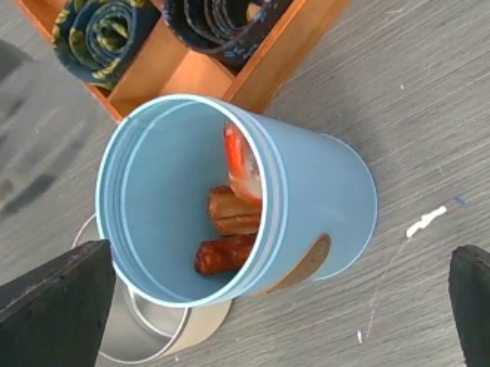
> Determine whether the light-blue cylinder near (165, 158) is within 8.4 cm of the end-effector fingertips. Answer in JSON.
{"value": false}
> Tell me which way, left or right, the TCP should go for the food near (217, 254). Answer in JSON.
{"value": "left"}
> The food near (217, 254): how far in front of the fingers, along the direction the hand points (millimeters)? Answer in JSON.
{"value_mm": 107}
